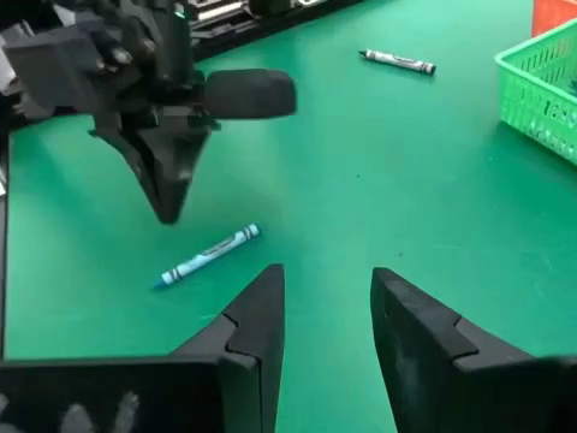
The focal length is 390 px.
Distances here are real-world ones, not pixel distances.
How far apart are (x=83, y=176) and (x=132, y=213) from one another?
8.7 centimetres

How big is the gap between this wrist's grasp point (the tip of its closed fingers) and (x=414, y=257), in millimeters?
179

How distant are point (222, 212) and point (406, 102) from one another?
208mm

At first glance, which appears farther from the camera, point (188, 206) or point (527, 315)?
point (188, 206)

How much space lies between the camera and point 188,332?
10.29 inches

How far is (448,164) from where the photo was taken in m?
0.320

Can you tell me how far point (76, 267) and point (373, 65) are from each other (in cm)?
35.4

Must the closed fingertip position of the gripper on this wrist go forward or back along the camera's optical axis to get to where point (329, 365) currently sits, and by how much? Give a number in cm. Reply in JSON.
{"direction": "forward", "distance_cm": 12.8}

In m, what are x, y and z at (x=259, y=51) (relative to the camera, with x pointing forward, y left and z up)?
(0.486, 0.037, 0.206)

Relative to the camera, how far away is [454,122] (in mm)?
351

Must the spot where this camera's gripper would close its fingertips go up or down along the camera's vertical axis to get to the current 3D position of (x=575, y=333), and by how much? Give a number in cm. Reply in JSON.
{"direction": "down", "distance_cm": 5.1}

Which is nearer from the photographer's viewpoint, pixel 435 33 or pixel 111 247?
pixel 111 247

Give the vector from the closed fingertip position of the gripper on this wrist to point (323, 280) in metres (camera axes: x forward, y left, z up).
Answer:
(0.162, -0.013, -0.026)

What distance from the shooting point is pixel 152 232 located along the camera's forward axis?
1.058 feet

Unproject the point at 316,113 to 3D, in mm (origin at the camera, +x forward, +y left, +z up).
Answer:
(390, -28, 103)

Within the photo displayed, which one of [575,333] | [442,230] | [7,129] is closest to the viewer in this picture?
[575,333]

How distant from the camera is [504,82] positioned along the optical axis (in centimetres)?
30.9

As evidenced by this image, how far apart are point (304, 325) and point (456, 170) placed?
176 millimetres

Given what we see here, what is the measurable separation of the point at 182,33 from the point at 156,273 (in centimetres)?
16.9

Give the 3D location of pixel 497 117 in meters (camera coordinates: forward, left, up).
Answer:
(0.346, -0.187, 0.089)

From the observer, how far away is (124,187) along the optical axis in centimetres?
36.4

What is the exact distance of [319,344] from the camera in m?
0.246

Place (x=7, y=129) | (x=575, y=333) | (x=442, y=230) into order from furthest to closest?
(x=7, y=129) → (x=442, y=230) → (x=575, y=333)

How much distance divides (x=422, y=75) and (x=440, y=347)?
0.397 m

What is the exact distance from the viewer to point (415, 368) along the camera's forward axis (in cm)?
7.4

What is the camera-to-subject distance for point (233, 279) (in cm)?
28.2
